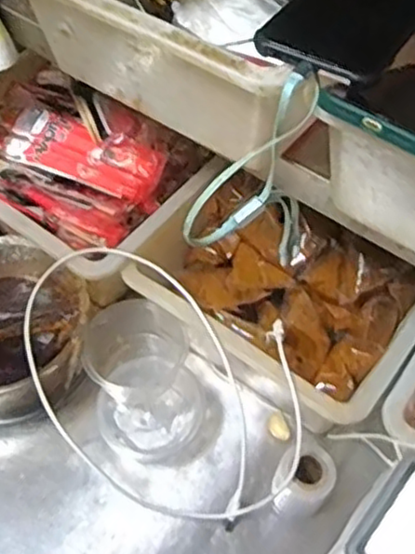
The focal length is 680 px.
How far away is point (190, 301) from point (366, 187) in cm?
25.3

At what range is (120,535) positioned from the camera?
0.658 m

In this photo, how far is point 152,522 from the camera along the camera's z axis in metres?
0.663

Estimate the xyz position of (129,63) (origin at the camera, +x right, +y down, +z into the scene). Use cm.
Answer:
(-6.1, -16.7, 51.6)

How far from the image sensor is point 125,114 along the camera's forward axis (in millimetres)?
783

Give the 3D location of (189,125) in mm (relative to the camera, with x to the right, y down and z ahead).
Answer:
(-14, -118, 515)

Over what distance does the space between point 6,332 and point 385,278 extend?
14.93 inches

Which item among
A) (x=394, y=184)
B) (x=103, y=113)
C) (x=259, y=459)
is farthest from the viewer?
(x=103, y=113)

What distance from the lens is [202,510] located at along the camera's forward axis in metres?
0.673

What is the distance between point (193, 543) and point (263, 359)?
18.0 cm

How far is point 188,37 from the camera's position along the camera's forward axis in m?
0.428

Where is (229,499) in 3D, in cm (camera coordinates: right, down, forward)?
(2.0, 20.8, 67.9)

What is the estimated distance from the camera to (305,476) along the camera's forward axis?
0.649 metres

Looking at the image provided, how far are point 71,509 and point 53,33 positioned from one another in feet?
1.441

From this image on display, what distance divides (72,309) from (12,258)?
0.096 m

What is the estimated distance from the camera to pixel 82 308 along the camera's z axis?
0.688 meters

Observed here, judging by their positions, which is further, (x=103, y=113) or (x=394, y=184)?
(x=103, y=113)

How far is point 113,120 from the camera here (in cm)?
77.8

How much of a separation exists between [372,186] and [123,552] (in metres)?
0.409

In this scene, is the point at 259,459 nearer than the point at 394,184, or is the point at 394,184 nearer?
the point at 394,184

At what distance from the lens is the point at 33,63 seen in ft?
2.800

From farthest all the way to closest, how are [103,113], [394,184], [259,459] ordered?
[103,113] > [259,459] > [394,184]
